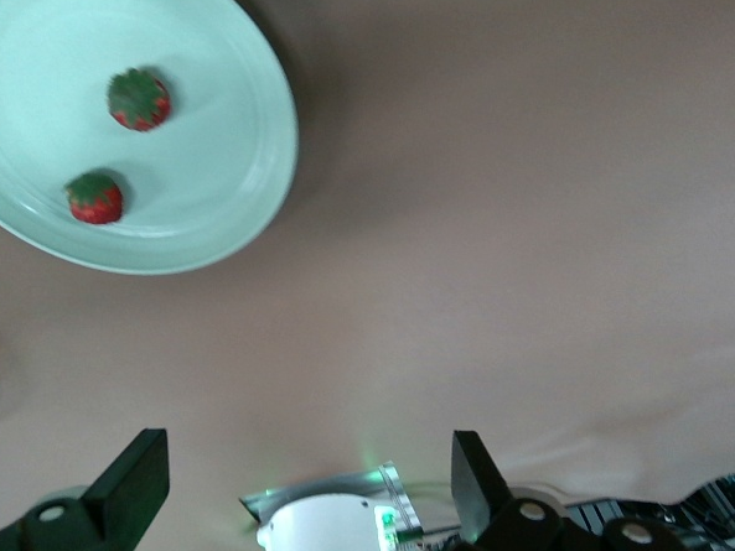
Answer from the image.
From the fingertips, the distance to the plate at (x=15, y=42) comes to 0.251 metres.
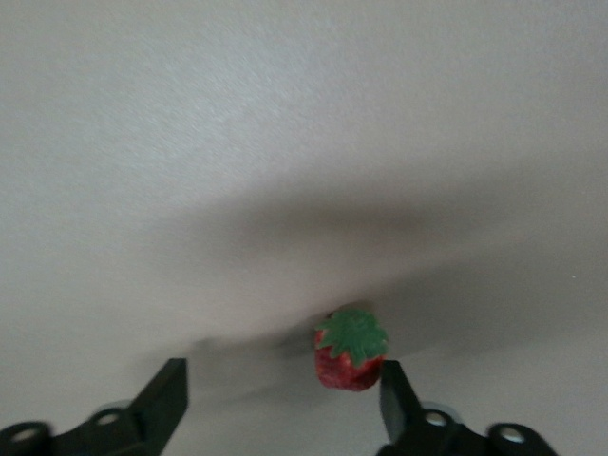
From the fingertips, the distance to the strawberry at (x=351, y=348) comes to 0.037 metres.
